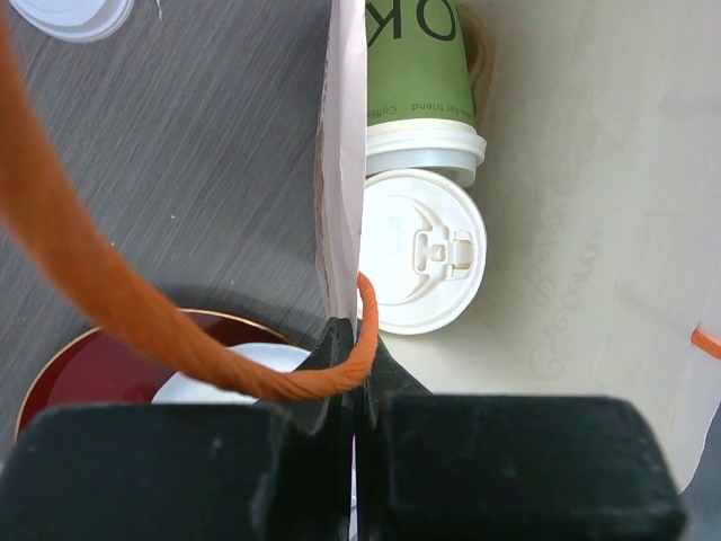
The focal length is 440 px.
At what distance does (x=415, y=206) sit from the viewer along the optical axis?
0.760 feet

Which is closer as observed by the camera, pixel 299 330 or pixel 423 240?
pixel 423 240

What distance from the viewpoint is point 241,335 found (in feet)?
1.253

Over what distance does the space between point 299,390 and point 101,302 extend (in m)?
0.037

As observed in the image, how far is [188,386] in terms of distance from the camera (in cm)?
36.8

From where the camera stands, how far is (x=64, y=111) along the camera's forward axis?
1.100 feet

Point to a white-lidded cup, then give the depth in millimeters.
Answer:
(419, 250), 232 millimeters

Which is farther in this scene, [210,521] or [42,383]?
[42,383]

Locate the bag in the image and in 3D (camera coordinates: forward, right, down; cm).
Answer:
[338, 169], at (13.1, -0.7, -3.1)

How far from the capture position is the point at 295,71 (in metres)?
0.345

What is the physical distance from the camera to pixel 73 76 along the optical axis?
1.081 ft

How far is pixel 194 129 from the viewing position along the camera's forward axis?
349 mm

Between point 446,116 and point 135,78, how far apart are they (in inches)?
9.68

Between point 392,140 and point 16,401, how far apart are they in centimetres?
41.2

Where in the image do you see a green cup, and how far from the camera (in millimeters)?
(411, 79), 243 millimeters

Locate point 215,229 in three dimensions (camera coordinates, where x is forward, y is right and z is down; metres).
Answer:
(0.373, -0.123, -0.037)

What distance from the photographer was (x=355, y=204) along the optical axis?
133mm

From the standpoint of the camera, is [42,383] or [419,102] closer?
[419,102]

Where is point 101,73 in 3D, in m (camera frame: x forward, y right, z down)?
(0.331, -0.196, -0.151)

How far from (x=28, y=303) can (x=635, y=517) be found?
459mm
